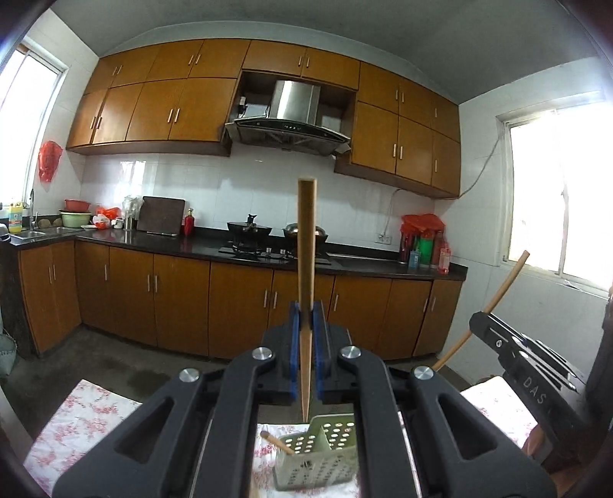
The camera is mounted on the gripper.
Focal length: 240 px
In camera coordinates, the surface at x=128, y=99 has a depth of 3.8 feet.
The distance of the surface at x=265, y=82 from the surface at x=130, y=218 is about 5.0 feet.
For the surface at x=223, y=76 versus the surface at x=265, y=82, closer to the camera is the surface at x=223, y=76.
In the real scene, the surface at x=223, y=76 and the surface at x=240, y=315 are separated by 5.4 feet, point to point.
